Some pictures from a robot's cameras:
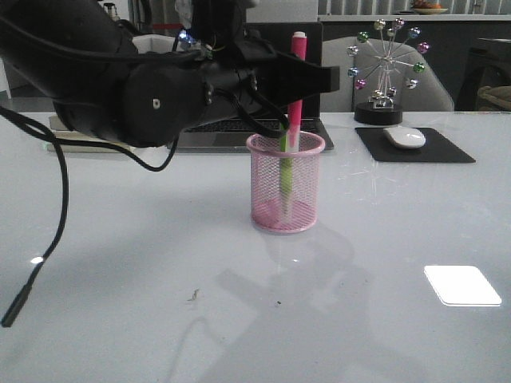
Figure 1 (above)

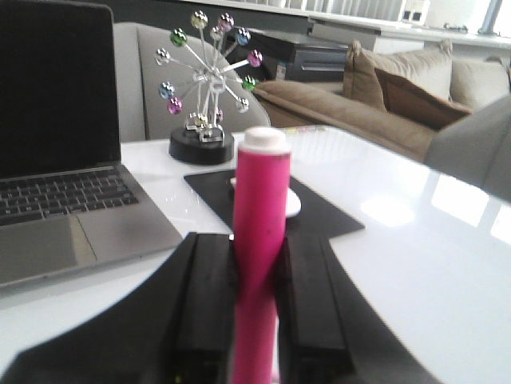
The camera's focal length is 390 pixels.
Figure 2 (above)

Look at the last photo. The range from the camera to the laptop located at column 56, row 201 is 436 mm.
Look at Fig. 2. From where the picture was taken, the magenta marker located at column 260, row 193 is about 99 mm away.
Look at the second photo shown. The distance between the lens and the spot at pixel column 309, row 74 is 1888 mm.
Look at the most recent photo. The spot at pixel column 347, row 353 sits 70 mm from the camera.
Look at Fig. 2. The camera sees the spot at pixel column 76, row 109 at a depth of 498 mm.
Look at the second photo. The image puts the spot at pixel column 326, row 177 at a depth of 622 mm.
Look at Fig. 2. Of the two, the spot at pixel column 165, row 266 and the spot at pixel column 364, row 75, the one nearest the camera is the spot at pixel column 165, row 266.
